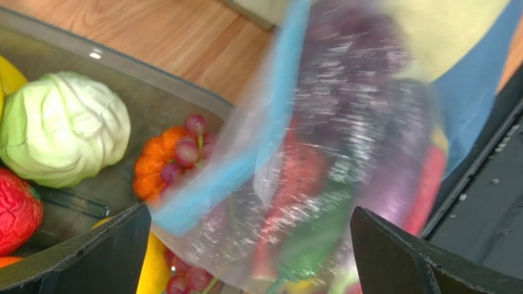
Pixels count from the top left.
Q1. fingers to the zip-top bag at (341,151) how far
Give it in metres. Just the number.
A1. 0.112

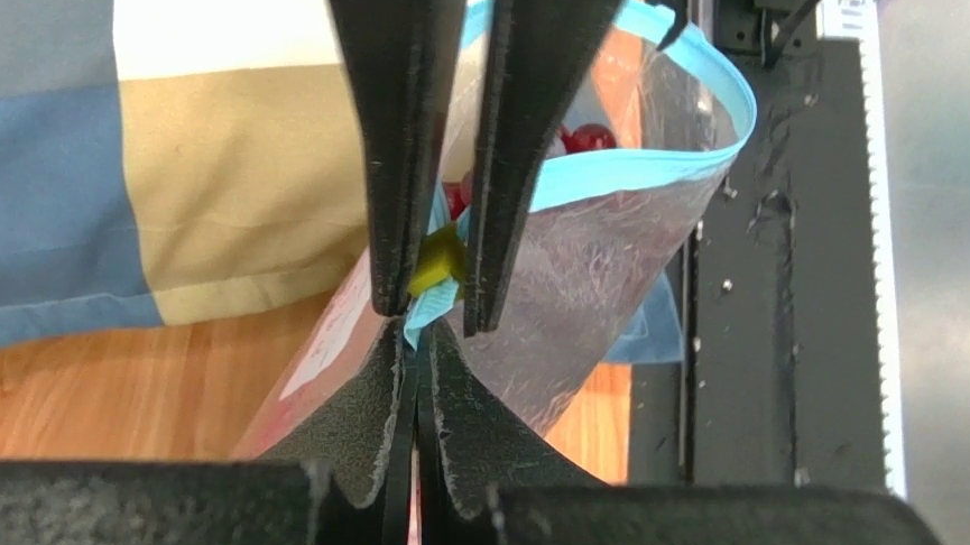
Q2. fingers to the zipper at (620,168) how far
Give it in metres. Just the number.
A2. 0.058

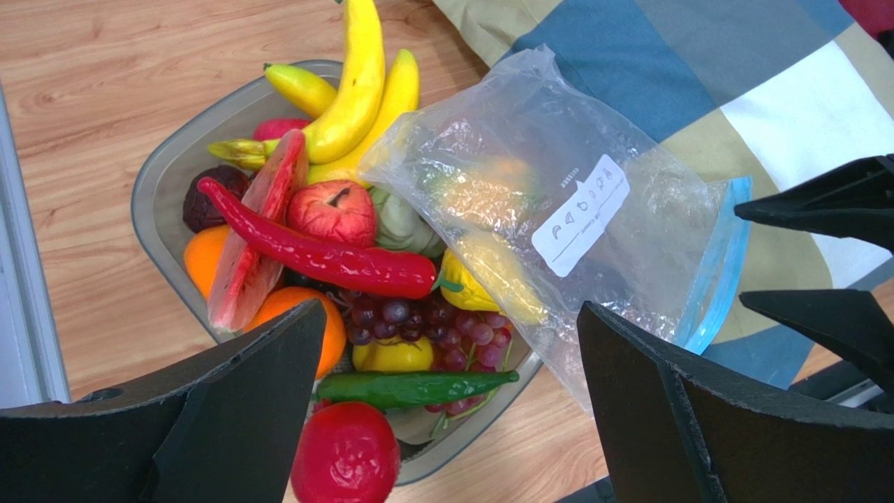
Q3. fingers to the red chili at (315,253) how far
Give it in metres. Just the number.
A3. 0.175

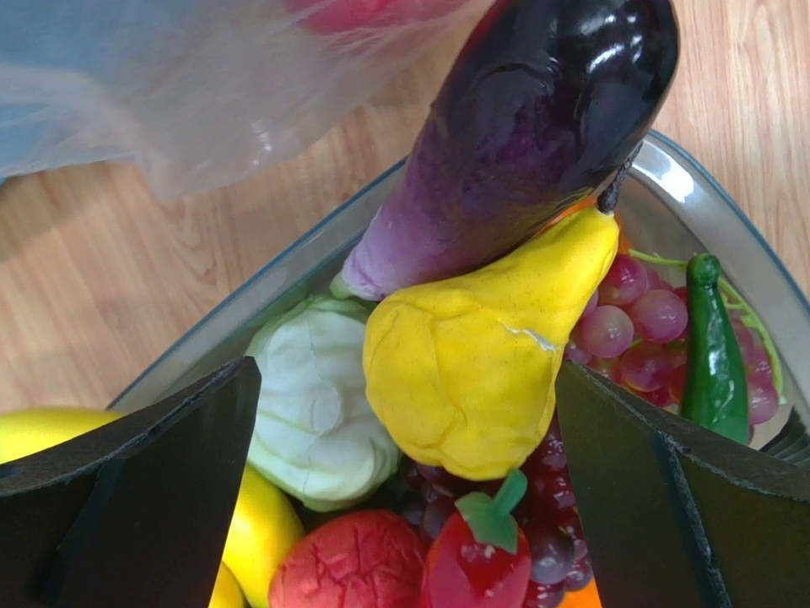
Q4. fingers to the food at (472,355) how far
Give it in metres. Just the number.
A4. 0.018

